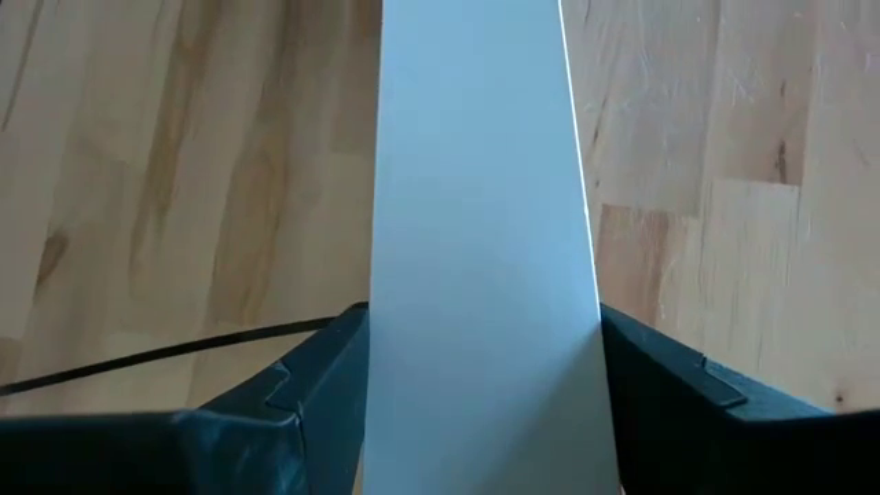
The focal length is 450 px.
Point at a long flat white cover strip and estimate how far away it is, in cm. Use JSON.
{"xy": [473, 235], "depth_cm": 9.4}
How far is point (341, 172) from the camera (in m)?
0.211
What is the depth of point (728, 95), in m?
0.204
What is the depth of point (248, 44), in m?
0.220
